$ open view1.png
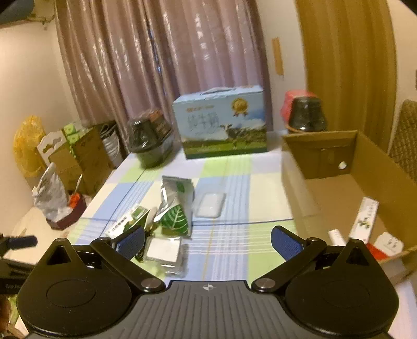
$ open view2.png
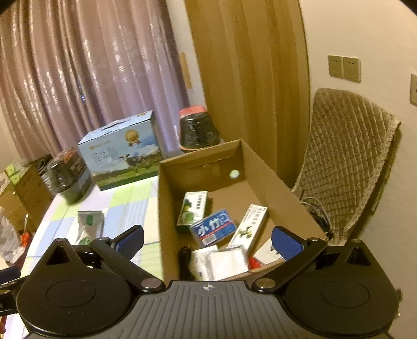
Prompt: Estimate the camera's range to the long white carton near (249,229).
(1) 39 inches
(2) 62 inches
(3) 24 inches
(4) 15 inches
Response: 4

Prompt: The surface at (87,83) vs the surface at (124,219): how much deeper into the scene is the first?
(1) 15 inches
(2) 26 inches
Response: 2

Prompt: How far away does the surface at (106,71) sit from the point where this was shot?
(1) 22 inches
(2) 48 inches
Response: 2

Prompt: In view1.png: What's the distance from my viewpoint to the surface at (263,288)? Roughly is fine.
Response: 2 inches

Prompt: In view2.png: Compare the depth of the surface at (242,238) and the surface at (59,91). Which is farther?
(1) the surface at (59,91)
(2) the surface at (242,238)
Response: 1

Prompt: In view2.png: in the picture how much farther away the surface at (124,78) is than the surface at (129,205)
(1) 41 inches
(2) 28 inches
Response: 2

